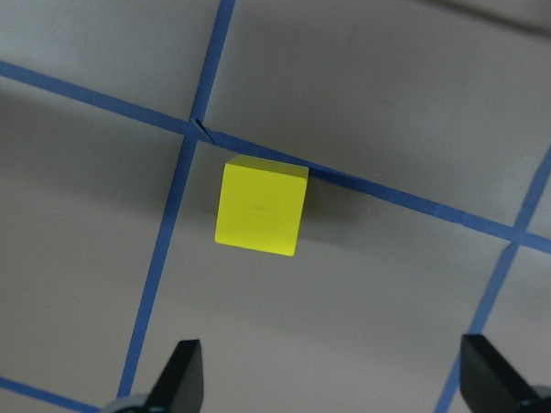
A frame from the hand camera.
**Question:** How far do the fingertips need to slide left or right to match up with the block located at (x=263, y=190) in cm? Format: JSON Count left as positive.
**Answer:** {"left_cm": 3.1}

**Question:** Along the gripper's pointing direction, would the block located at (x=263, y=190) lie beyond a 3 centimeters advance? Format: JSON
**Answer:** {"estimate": true}

